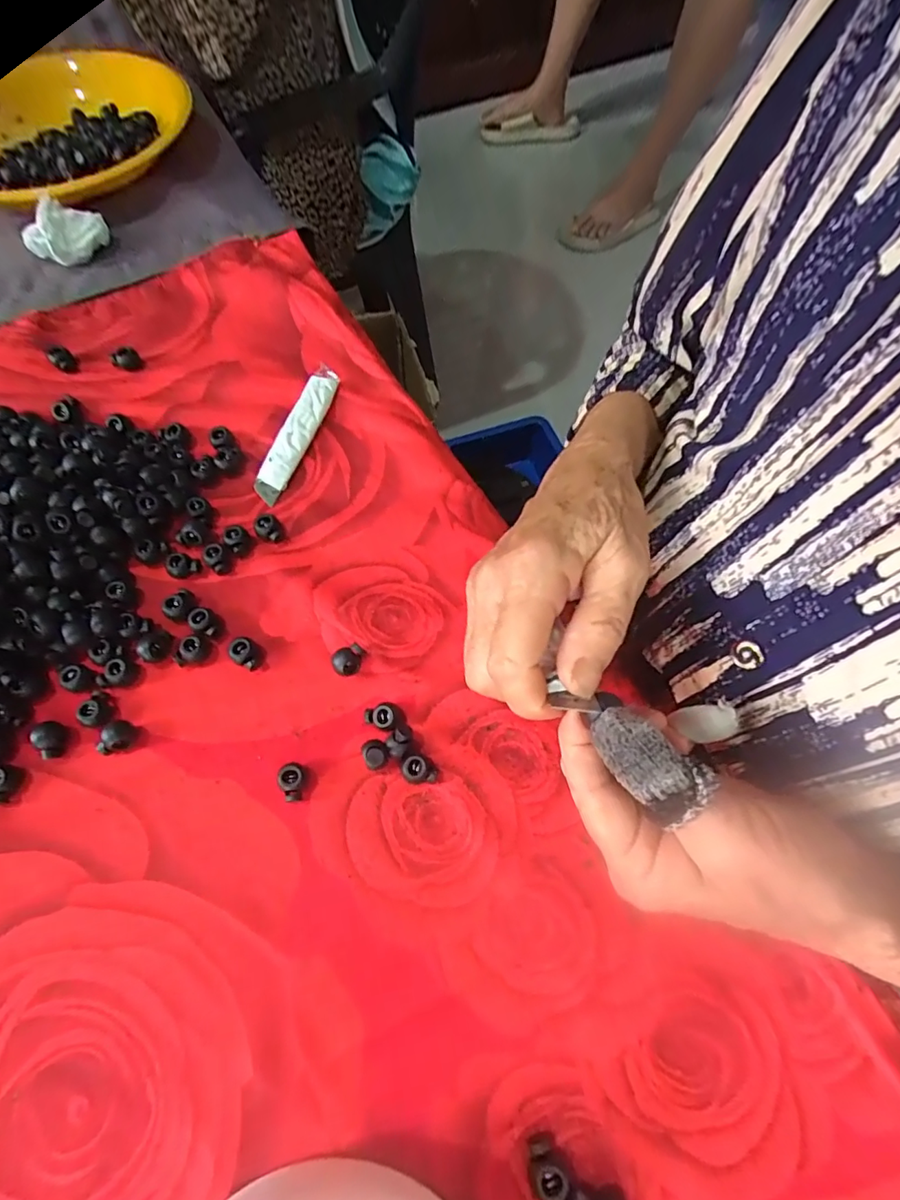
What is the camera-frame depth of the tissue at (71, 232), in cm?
40.0
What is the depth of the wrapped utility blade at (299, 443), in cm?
32.7
